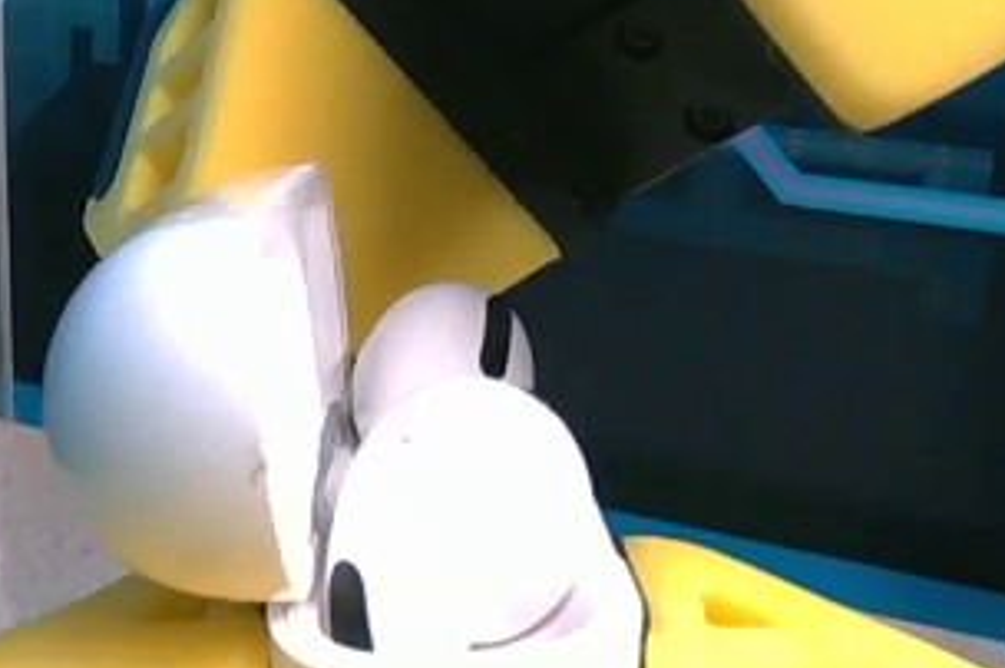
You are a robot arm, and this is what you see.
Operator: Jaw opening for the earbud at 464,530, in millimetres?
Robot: approximately 16 mm
